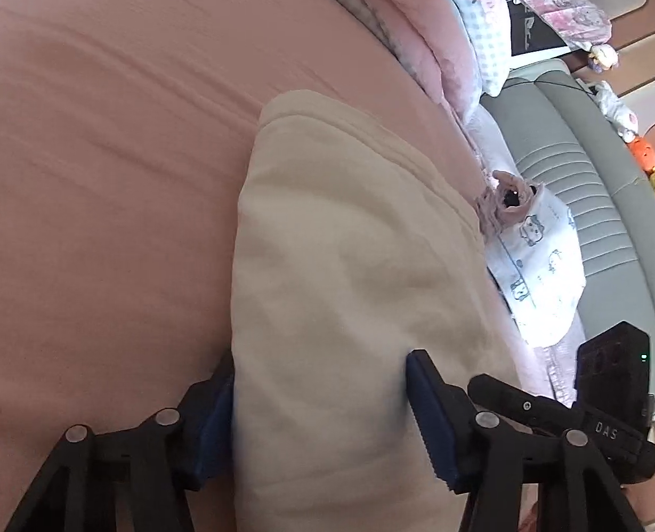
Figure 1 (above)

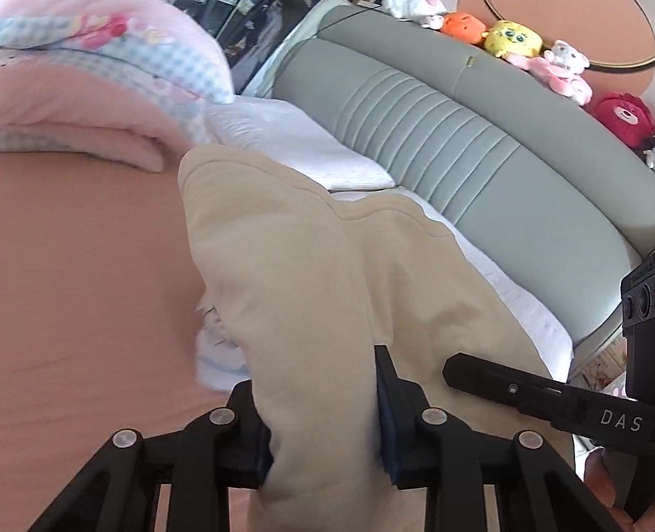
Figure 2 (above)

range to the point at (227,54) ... 64 in
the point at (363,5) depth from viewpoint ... 40 in
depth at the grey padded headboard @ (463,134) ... 30 in
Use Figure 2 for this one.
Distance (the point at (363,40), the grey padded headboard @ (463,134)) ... 21 in
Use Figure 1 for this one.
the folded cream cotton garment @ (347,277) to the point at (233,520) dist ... 4 in
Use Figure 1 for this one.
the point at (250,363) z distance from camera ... 4 in
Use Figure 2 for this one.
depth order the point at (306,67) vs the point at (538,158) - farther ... The point at (306,67)
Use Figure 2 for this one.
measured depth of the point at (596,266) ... 24 in
